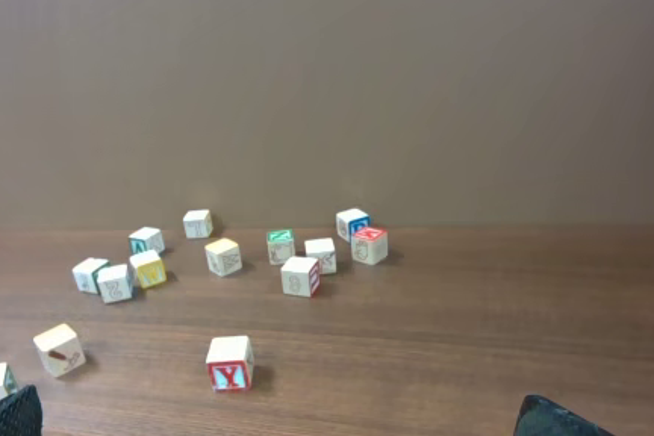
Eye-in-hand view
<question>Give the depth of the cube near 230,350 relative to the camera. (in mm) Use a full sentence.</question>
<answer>From the lens, the cube near 230,350 is about 384mm away.</answer>
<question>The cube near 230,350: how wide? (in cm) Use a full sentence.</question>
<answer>Measured across, the cube near 230,350 comes to 3.6cm.</answer>
